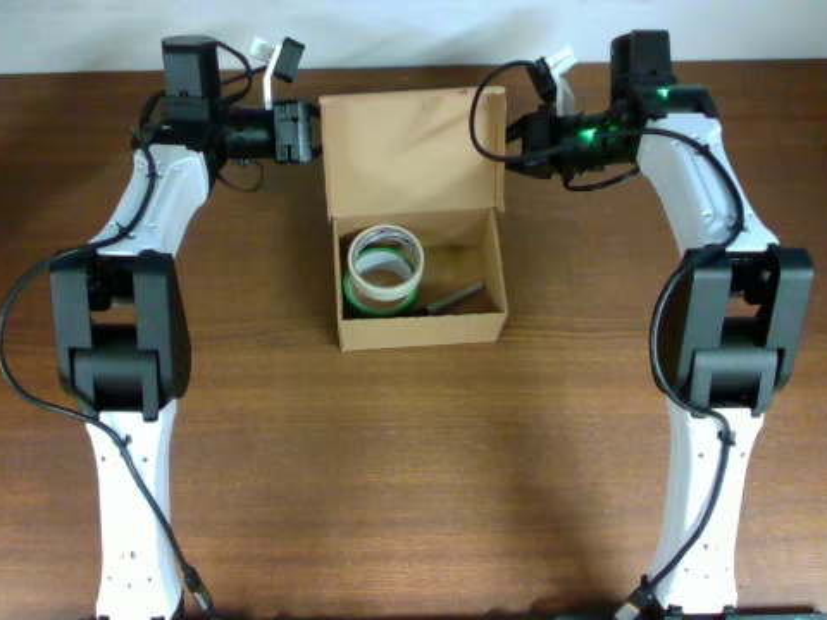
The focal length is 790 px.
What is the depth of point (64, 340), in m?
0.617
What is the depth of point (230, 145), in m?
0.851
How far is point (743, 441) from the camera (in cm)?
63.0
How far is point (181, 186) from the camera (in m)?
0.712
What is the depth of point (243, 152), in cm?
86.2
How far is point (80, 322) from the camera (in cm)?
61.4
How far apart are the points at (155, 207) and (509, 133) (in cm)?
41.2
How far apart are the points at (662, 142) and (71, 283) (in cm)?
51.2
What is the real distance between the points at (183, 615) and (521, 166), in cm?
57.3
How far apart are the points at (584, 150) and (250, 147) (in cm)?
35.9
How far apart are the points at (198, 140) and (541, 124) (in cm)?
37.1
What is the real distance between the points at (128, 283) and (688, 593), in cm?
53.7
